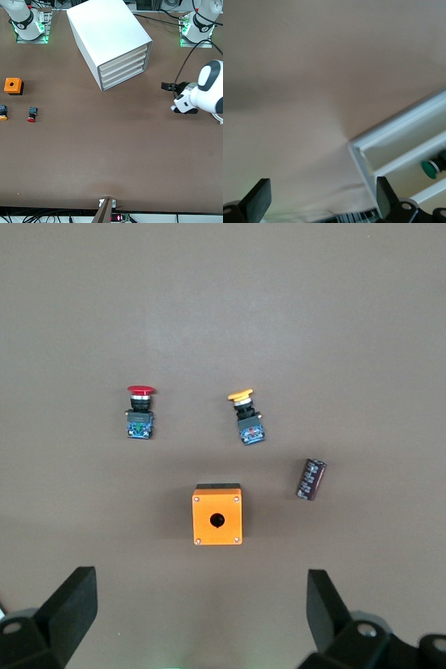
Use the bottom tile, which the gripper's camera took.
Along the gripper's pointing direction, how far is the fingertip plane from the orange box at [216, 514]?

~378 mm

